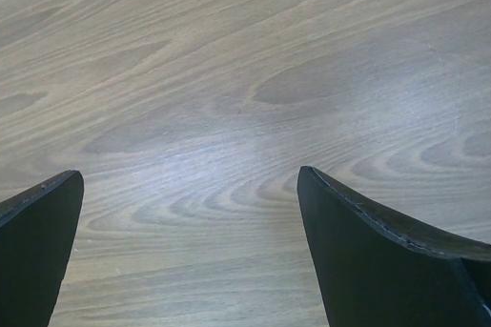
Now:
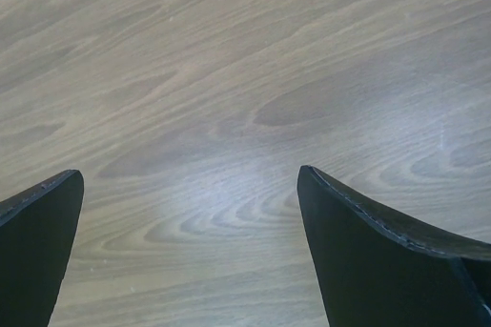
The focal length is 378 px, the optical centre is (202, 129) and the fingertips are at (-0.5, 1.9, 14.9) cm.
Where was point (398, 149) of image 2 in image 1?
[407, 134]
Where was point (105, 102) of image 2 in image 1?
[91, 71]
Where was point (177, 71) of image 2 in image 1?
[171, 40]
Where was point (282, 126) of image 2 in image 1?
[283, 105]
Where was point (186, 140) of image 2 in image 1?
[179, 116]
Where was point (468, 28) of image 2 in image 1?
out of view
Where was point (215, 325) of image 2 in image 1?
[205, 311]
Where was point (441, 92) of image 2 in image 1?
[459, 75]
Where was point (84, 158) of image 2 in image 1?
[67, 131]
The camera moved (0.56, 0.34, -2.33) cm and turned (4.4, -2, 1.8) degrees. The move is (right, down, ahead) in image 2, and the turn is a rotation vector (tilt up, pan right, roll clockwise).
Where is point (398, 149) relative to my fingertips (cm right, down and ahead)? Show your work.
In image 1: (407, 134)
Lens distortion: small
With the camera's turn undone = (407, 134) rotated by (-4.4, 2, -1.8) degrees = (426, 157)
Disparity in x = 426 - 398 = 28 px
Pixels from centre = 426 - 202 = 224 px
Depth = (focal length · move right - pixels from centre · move ahead) / disparity = (378 · 0.56 - 224 · (-2.33)) / 28 = (211.68 - (-521.92)) / 28 = 733.6 / 28 = 26.2 cm
Right of the camera = (x - centre x) · depth / focal length = (398 - 202) · 26.2 / 378 = 13.6 cm
Down from the camera = (y - centre y) · depth / focal length = (149 - 129) · 26.2 / 378 = 1.4 cm
Offset = (right, down, depth) - fingertips = (13.6, 1.4, 26.2) - (-0.5, 1.9, 14.9) = (14.1, -0.5, 11.3) cm
Would the fingertips close on that exact spot? no
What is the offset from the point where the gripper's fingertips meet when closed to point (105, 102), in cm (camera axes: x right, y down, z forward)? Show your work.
In image 1: (91, 71)
Lens distortion: small
With the camera's turn undone = (91, 71) rotated by (-4.4, 2, -1.8) degrees = (105, 104)
Disparity in y = 104 - 102 = 2 px, too small to triangulate
Estimated depth ≈ 36.8 cm
Right of the camera = (x - centre x) · depth / focal length = (105 - 202) · 36.8 / 378 = -9.4 cm
Down from the camera = (y - centre y) · depth / focal length = (102 - 129) · 36.8 / 378 = -2.6 cm
Offset = (right, down, depth) - fingertips = (-9.4, -2.6, 36.8) - (-0.5, 1.9, 14.9) = (-8.9, -4.5, 21.9) cm
Would the fingertips close on that exact spot? no
